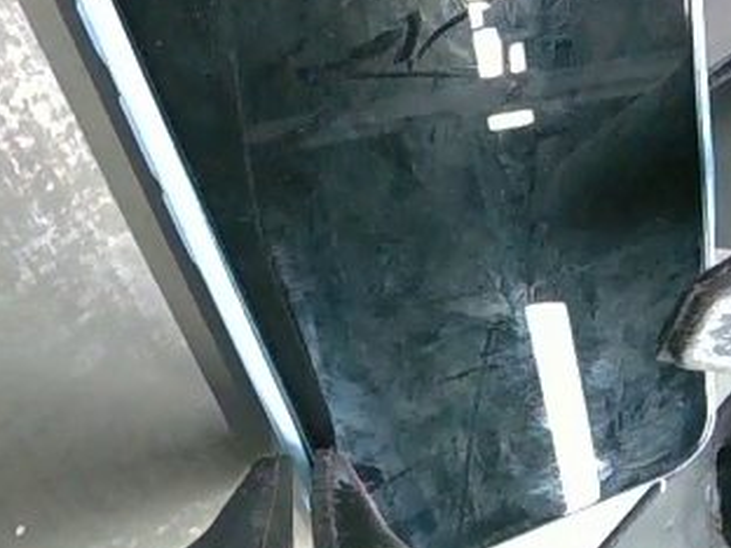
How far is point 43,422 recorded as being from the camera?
0.393 ft

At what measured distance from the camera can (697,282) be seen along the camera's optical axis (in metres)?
0.128

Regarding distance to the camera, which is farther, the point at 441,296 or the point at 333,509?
the point at 441,296

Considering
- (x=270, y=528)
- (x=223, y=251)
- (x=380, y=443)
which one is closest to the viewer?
(x=270, y=528)

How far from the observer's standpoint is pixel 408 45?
13.3cm

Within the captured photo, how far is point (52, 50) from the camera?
0.109m

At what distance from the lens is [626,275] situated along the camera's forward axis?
0.163 meters

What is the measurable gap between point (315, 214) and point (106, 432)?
1.72 inches

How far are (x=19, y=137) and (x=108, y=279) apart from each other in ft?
0.075

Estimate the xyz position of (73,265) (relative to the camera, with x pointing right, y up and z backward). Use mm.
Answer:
(-38, 1, -118)

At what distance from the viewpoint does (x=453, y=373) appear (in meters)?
0.156

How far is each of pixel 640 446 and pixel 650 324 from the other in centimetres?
2.8

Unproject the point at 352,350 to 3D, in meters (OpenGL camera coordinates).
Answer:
(-0.002, -0.012, -0.147)

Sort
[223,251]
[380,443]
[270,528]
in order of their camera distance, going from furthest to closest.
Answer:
[380,443] → [223,251] → [270,528]

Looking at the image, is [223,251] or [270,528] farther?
[223,251]

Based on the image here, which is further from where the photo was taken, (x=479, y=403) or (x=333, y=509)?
(x=479, y=403)

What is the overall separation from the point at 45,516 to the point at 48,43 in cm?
6.4

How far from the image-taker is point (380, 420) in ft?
0.504

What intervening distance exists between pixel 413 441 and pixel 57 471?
62mm

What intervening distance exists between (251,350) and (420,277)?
29 millimetres

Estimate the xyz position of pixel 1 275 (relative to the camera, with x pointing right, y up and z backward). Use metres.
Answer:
(-0.045, 0.000, -0.111)

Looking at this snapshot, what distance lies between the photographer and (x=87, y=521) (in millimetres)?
129

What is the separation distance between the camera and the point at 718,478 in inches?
11.48
